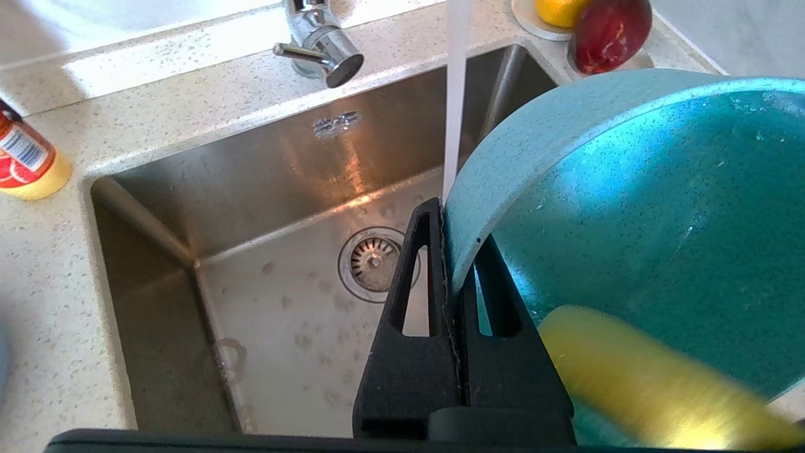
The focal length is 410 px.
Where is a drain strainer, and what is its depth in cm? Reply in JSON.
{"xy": [370, 252], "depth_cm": 60.9}
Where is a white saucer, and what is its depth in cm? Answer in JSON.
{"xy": [538, 27], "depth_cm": 53.4}
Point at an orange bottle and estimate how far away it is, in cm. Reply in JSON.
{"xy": [34, 167], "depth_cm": 33.6}
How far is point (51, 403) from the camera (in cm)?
29.3
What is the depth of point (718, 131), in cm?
12.7
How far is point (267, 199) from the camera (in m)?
0.513
